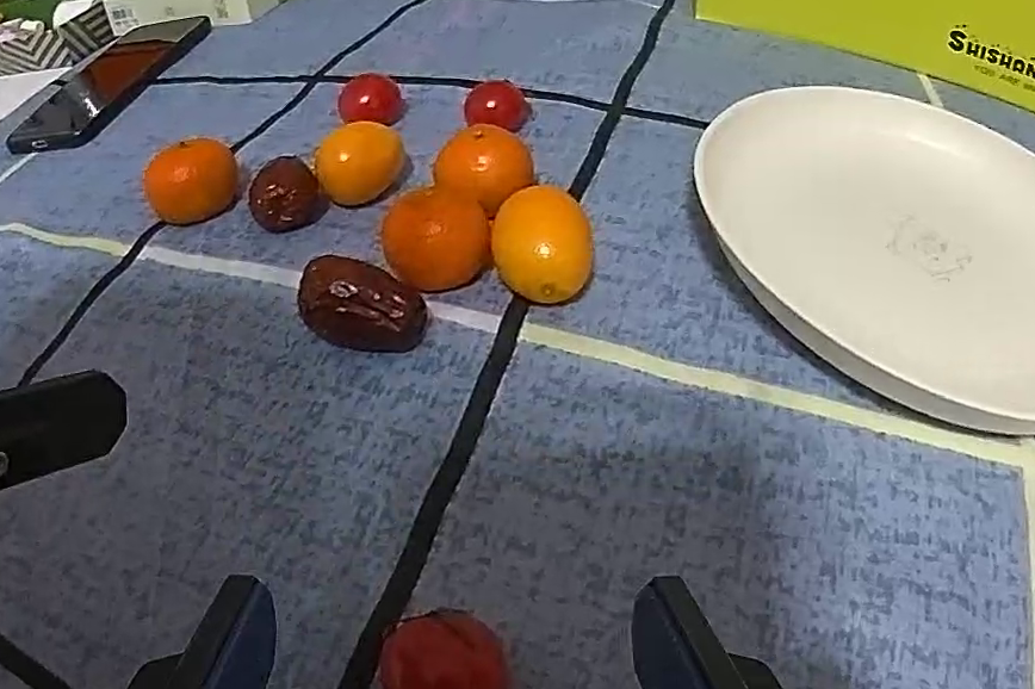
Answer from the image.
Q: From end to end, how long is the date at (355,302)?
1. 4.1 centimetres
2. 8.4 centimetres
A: 1.
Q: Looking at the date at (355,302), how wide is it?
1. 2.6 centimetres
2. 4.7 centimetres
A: 1.
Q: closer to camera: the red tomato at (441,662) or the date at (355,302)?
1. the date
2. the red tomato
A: 2.
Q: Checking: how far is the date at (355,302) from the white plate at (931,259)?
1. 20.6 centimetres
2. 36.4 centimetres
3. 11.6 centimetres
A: 1.
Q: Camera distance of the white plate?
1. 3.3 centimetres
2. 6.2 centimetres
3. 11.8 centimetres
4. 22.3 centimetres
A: 4.
